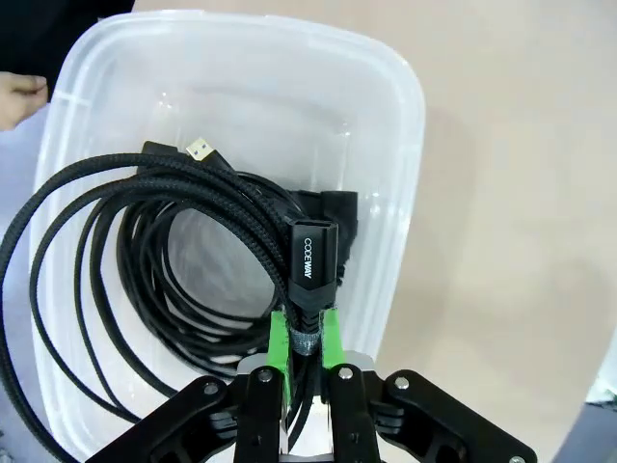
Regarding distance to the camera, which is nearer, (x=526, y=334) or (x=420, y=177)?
(x=420, y=177)

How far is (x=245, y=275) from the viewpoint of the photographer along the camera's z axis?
0.278 metres

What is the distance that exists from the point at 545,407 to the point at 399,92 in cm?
39.0

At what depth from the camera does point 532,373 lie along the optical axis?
11.88 inches

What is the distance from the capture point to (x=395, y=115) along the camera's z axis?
0.168m

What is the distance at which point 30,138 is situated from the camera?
987 mm

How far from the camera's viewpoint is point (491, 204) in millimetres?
277

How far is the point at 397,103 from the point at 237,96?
5.52 inches

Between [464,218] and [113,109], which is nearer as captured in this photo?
[113,109]

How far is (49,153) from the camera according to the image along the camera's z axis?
166mm

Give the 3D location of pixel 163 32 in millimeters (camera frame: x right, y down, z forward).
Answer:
(-82, -116, 162)

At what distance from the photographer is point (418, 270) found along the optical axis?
28.6cm

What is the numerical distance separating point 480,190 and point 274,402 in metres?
0.259

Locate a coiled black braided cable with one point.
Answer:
(125, 250)

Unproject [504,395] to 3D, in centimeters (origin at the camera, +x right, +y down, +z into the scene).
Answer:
(21.0, 16.9, 30.5)

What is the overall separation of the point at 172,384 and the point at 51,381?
123mm

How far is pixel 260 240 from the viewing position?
13.5cm

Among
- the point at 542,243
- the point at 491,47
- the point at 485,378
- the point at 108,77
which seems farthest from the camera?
the point at 485,378
